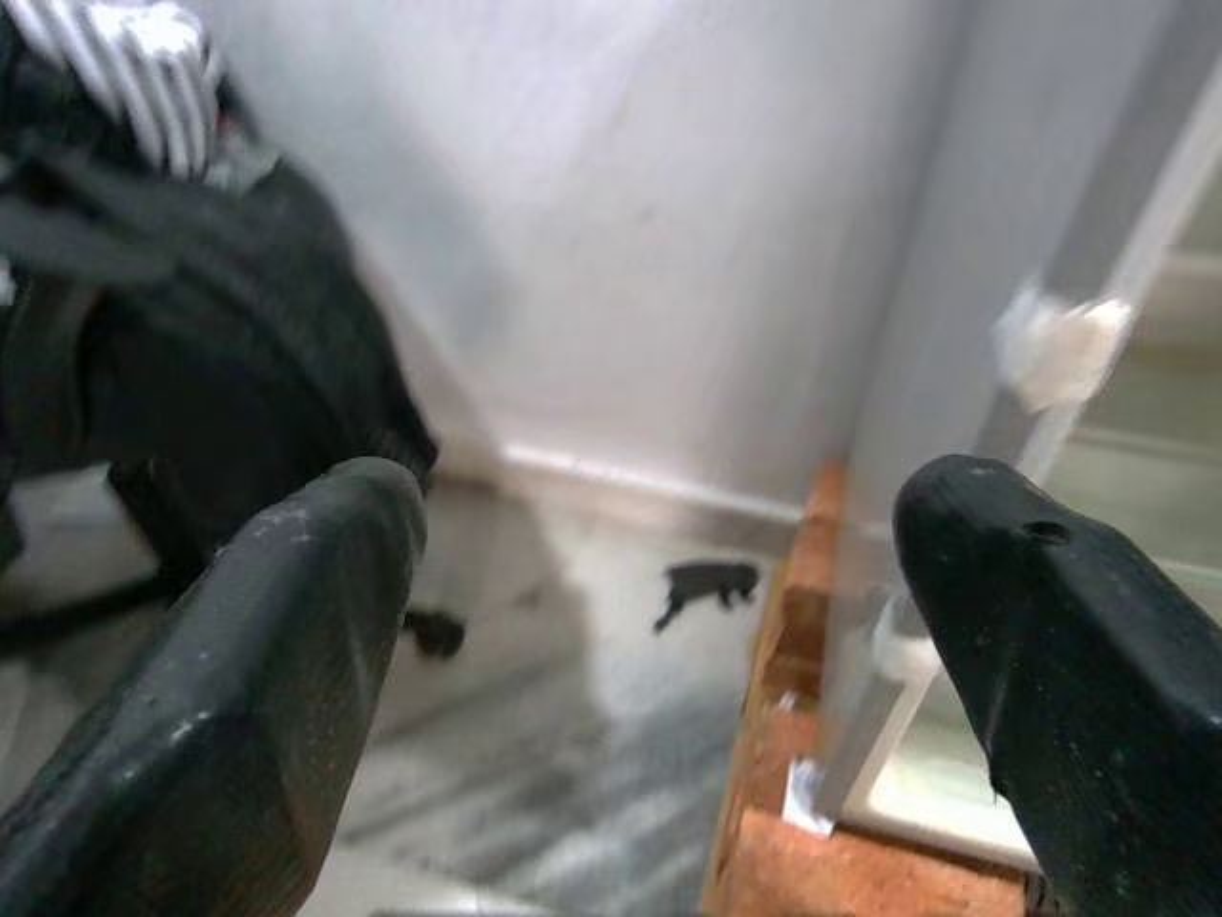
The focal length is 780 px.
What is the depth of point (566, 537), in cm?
103.5
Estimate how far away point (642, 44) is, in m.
0.655
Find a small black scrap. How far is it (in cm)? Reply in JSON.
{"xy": [701, 577], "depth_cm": 99.1}
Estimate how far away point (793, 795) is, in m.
0.612
